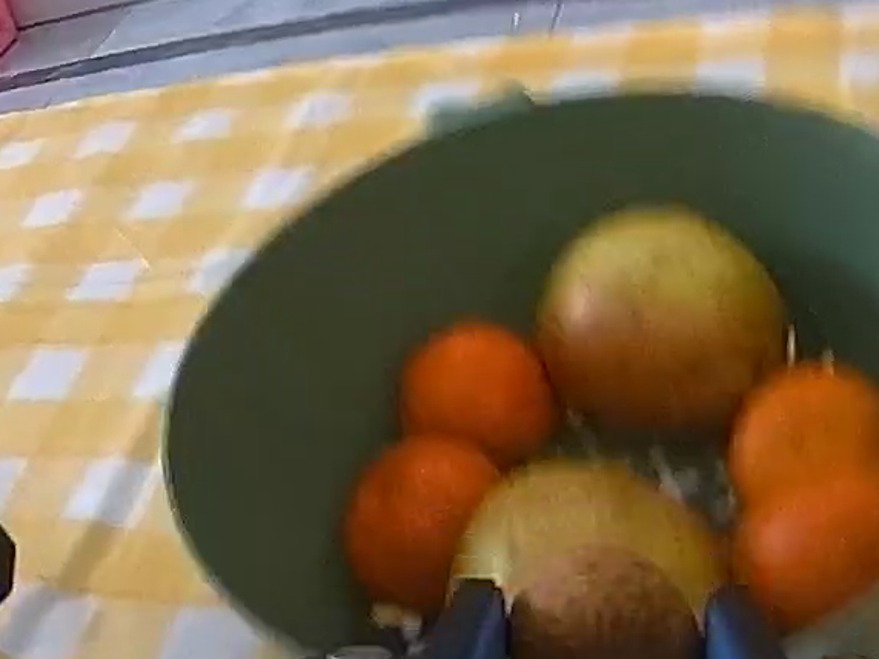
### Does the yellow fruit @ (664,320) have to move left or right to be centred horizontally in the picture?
left

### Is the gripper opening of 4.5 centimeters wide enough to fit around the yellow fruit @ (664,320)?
No

